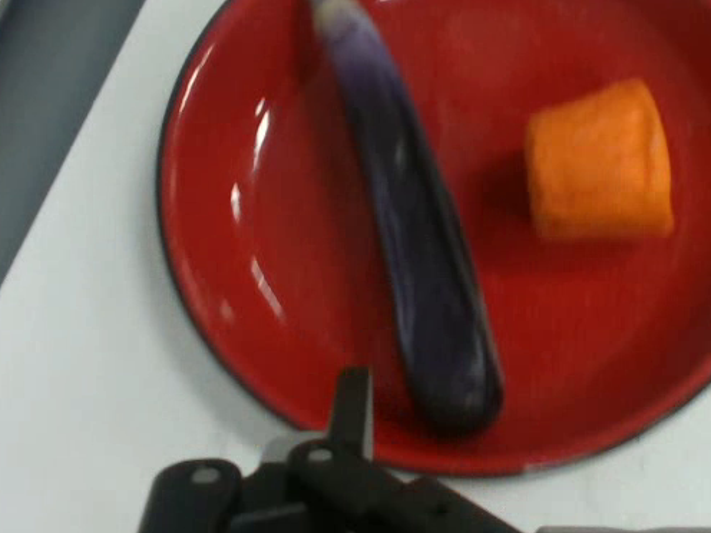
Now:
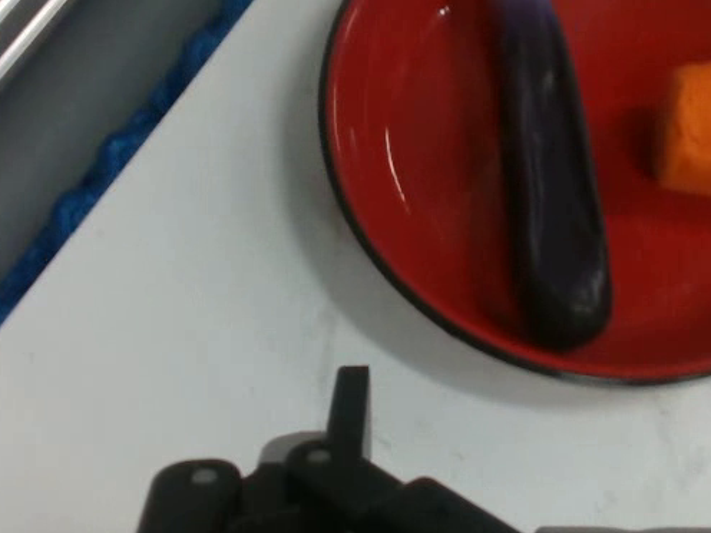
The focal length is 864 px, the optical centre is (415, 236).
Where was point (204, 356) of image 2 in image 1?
[91, 514]
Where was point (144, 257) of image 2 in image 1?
[14, 417]
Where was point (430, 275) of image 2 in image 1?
[312, 387]
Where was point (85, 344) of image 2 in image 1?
out of view
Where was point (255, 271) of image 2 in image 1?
[132, 411]
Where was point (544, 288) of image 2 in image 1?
[423, 391]
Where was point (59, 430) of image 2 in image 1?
out of view
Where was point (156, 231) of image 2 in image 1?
[23, 386]
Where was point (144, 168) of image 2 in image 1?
[0, 319]
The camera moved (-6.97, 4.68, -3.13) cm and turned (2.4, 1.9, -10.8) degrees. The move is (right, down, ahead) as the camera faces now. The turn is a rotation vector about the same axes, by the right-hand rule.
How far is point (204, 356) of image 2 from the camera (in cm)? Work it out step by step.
Same point in image 1: (91, 514)
Lens distortion: small
With the camera's turn undone = (91, 514) rotated by (-2.4, -1.9, 10.8) degrees = (2, 488)
Disparity in x = 2 - 204 = -202 px
Pixels from centre = 2 - 415 = -413 px
Depth = (focal length × move right - pixels from centre × move ahead) / disparity = (864 × (-6.97) - (-413) × (-3.13)) / (-202) = (-6022.08 - 1292.69) / (-202) = -7314.77 / (-202) = 36.2 cm
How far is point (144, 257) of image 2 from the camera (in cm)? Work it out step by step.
Same point in image 1: (14, 417)
Lens distortion: small
With the camera's turn undone = (14, 417) rotated by (-2.4, -1.9, 10.8) degrees = (-56, 375)
Disparity in x = -56 - 144 = -200 px
Pixels from centre = -56 - 415 = -471 px
Depth = (focal length × move right - pixels from centre × move ahead) / disparity = (864 × (-6.97) - (-471) × (-3.13)) / (-200) = (-6022.08 - 1474.23) / (-200) = -7496.31 / (-200) = 37.5 cm
